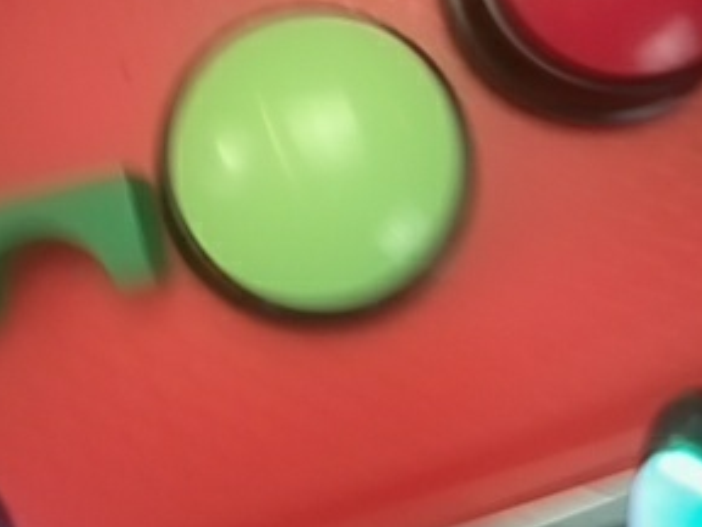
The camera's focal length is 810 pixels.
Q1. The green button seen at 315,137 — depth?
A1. ~19.8 centimeters

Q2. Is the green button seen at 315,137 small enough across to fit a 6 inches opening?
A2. yep

